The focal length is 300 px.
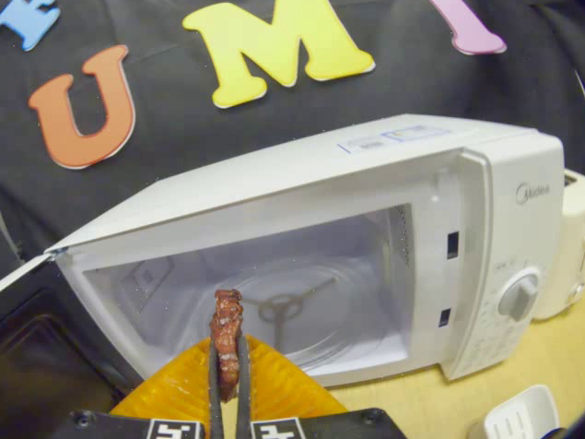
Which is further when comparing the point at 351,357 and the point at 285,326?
the point at 285,326

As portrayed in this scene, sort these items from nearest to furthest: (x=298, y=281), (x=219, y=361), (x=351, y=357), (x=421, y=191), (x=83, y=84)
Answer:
(x=219, y=361), (x=421, y=191), (x=351, y=357), (x=298, y=281), (x=83, y=84)

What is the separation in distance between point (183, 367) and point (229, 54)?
61.1 centimetres

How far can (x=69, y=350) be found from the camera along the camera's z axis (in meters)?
0.174

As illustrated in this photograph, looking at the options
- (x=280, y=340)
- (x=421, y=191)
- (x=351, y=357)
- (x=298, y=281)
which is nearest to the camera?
(x=421, y=191)

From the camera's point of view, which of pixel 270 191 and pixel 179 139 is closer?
pixel 270 191

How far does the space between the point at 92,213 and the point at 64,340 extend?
509 mm

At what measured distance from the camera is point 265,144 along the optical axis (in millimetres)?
566

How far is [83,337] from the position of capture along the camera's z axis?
0.633ft

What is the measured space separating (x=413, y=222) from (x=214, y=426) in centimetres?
17.5

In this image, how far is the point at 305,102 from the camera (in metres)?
0.539

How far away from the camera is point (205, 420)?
0.222ft

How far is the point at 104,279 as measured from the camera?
0.230m

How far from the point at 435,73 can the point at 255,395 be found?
0.667 m

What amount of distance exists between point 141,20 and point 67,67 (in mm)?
219

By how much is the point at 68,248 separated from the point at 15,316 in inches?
3.25

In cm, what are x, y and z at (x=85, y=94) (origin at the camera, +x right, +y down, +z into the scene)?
(-44.9, -33.7, 49.5)

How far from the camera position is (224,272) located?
490mm

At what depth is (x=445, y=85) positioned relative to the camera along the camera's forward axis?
1.653ft

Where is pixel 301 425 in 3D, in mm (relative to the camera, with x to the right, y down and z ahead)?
(7, 64, 64)

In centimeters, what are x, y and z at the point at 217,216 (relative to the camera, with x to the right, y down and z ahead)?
(-4.7, -0.2, 18.4)

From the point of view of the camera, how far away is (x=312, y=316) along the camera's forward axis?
35.3 cm

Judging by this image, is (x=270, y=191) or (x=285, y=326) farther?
(x=285, y=326)
